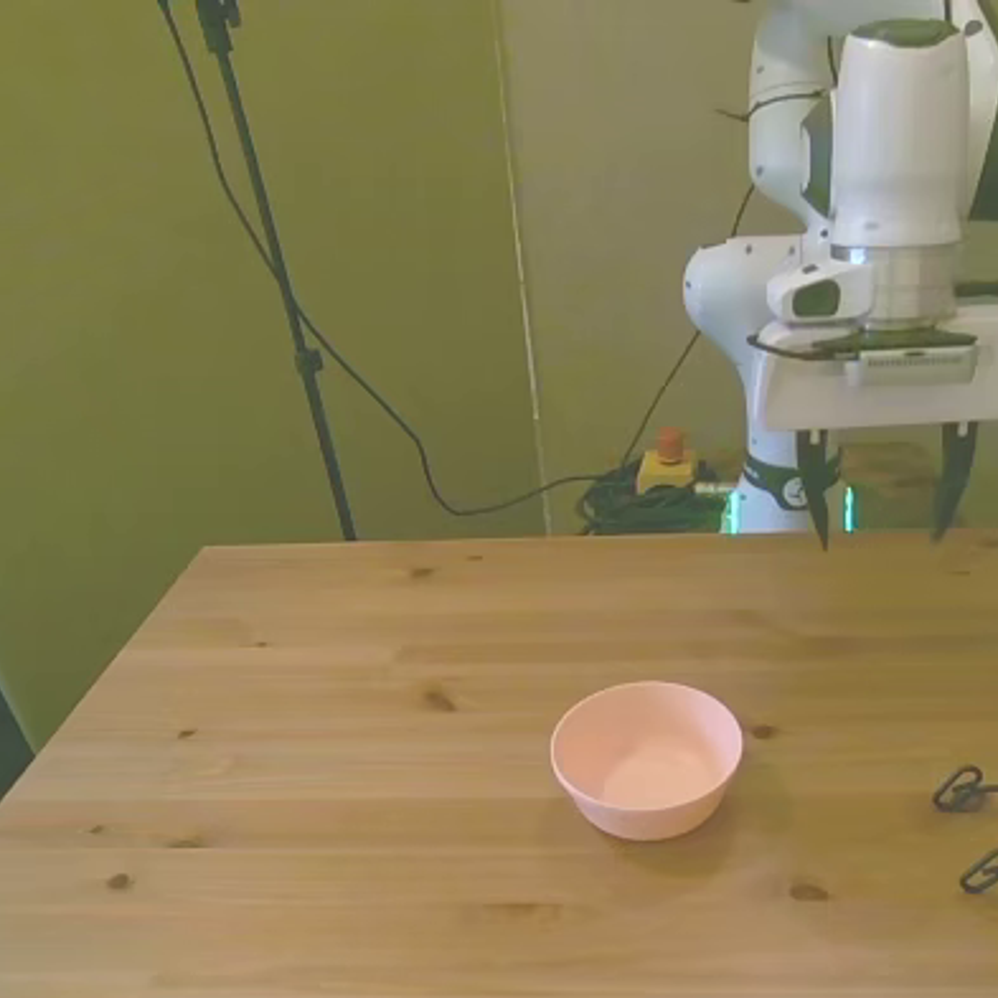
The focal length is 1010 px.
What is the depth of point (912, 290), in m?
0.654
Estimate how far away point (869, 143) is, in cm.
62.5
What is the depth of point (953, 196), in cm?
64.6
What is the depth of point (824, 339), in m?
0.683
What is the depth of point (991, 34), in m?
0.748
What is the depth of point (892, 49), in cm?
60.6
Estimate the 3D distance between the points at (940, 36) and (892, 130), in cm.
6.0
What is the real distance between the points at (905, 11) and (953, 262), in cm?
27.8
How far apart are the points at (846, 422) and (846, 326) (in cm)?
6.9
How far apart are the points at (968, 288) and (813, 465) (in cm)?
15.9
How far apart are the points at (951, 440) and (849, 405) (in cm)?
8.3
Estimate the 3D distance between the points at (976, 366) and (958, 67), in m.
0.188
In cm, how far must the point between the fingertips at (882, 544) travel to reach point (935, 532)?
4.1
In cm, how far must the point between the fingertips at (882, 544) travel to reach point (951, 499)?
6.1
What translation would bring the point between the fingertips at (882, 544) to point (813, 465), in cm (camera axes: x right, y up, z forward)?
-5.9, 5.5, -3.8
